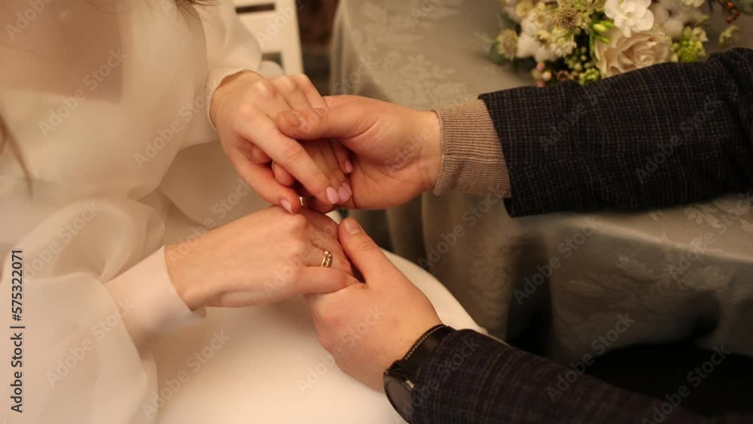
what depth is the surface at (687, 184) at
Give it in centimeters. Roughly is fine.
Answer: 51 centimeters
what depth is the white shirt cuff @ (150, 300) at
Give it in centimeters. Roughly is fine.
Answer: 47 centimeters
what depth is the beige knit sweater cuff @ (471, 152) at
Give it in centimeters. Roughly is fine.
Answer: 54 centimeters
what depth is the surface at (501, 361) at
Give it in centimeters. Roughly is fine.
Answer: 46 centimeters
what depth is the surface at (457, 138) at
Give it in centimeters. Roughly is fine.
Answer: 55 centimeters
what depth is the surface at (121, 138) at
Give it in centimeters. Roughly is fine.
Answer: 50 centimeters
